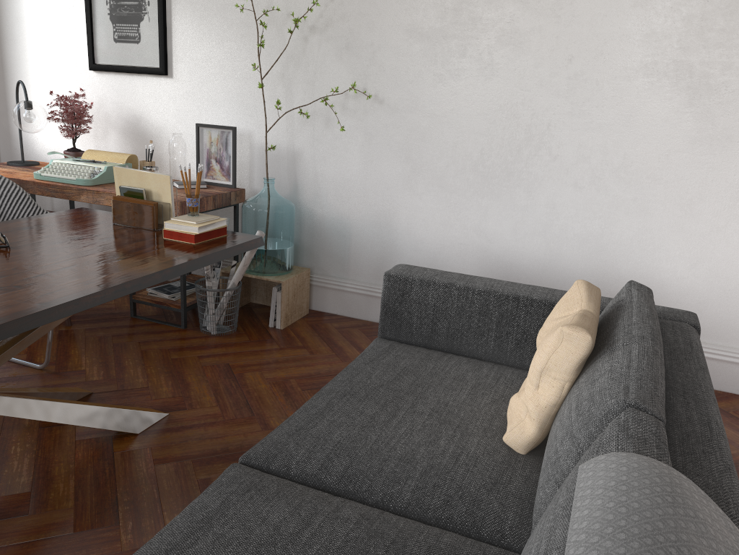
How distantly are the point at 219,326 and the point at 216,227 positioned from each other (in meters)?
1.17

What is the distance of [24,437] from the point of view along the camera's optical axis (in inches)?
98.2

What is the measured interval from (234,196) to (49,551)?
2.39 metres

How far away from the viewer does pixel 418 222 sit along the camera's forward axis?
3771 mm

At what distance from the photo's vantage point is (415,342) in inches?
108

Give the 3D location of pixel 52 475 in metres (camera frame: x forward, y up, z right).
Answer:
(2.27, -0.65, -1.13)

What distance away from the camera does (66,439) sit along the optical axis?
2503 mm

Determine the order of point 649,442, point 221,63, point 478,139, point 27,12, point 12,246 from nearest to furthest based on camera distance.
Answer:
point 649,442 < point 12,246 < point 478,139 < point 221,63 < point 27,12

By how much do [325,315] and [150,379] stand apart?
4.27ft

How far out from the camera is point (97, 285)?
1953mm

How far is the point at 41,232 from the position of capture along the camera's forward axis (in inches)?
100

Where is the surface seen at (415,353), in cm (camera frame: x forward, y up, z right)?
(256, -25, 18)

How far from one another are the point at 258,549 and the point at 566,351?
957mm

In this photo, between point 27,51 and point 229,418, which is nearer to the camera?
point 229,418

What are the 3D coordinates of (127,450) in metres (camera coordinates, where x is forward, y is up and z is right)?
(2.45, -0.61, -0.93)

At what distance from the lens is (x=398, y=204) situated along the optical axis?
379 centimetres

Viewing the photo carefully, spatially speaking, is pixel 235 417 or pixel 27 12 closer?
pixel 235 417

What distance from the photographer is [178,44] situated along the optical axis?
4.07 m

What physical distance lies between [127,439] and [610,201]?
258cm

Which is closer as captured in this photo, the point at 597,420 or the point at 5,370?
the point at 597,420

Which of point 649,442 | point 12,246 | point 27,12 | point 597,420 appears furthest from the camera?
point 27,12

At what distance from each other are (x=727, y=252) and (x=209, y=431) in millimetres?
2626

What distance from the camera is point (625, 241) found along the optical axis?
3.37 meters
